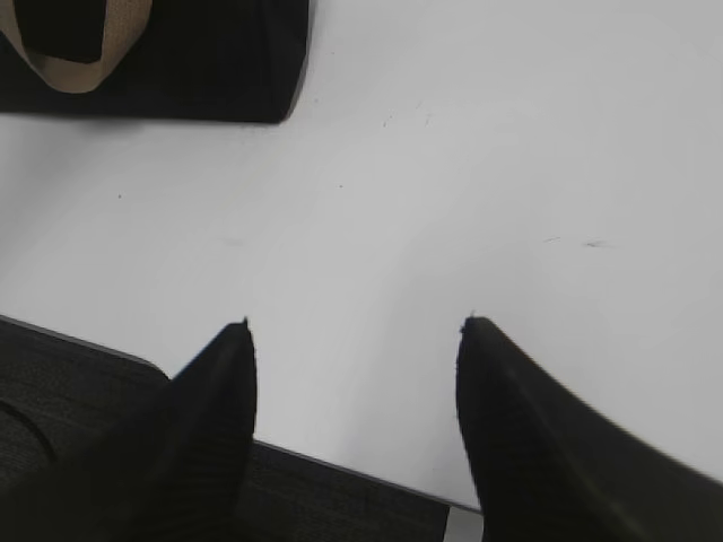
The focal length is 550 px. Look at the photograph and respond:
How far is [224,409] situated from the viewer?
94mm

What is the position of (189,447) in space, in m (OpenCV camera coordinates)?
(-0.024, 0.027, 0.077)

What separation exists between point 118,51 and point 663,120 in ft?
1.259

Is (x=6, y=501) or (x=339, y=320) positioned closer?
(x=6, y=501)

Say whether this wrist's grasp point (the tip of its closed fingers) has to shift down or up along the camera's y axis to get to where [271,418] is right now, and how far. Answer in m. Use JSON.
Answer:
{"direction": "down", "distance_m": 0.070}

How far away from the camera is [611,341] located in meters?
0.338

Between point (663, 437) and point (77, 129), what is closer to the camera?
point (663, 437)

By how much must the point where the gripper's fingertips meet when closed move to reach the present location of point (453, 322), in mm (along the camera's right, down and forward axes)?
(57, 19, 222)

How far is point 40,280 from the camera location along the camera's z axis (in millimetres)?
356

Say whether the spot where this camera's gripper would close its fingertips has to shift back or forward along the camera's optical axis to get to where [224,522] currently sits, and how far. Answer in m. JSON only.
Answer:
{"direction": "back", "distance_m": 0.024}

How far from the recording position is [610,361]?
1.090 ft

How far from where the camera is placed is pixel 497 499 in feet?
0.316

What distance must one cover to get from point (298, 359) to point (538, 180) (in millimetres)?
207

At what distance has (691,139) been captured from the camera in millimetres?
408

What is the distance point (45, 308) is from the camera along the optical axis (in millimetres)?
347

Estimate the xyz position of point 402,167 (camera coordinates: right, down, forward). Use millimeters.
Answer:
(28, -59, 396)

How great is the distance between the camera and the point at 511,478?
89 millimetres

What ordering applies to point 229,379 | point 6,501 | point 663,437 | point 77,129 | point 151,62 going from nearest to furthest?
point 6,501 < point 229,379 < point 663,437 < point 151,62 < point 77,129

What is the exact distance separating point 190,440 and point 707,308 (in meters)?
0.361

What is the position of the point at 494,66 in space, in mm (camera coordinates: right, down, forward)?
(103, -146, 440)

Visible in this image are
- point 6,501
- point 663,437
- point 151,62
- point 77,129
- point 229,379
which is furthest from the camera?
point 77,129

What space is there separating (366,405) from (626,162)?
9.98 inches

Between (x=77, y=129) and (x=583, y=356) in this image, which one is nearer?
(x=583, y=356)

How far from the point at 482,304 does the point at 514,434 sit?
0.267 metres

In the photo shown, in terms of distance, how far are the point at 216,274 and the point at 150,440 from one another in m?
0.290

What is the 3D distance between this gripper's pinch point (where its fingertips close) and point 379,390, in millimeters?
211

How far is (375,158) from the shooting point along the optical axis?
0.400 m
